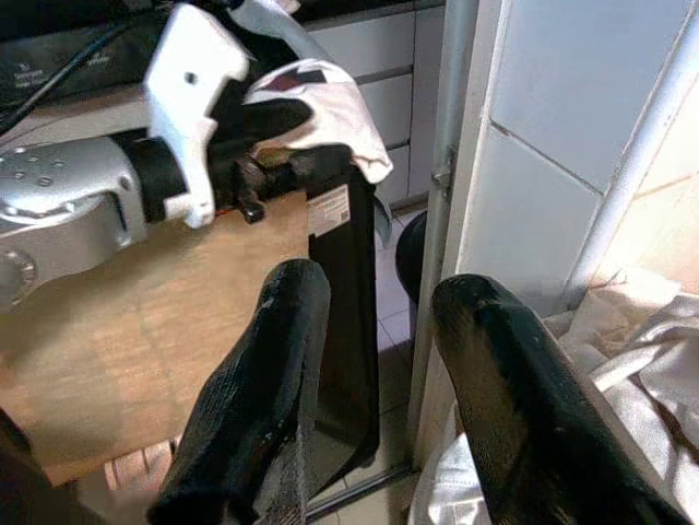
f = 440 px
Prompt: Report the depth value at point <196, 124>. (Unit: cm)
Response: 23.8

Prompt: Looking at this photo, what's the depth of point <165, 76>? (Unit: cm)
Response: 23.4

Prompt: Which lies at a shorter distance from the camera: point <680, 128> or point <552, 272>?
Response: point <680, 128>

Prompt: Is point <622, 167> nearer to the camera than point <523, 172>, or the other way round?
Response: point <622, 167>

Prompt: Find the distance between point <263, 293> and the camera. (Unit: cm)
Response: 8.6

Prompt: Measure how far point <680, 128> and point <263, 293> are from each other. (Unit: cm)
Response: 23.7

